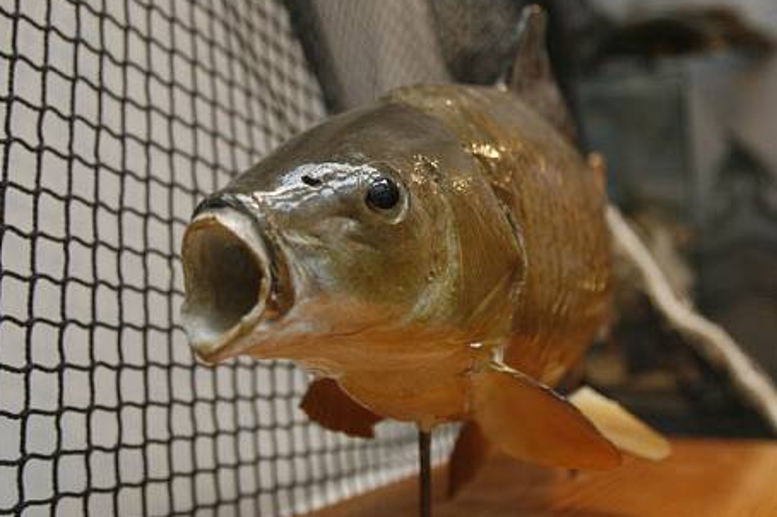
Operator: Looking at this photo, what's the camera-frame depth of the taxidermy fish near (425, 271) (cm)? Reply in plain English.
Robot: It's about 42.1 centimeters away.
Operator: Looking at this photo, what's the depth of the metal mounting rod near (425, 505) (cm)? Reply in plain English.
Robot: It's about 50.8 centimeters away.
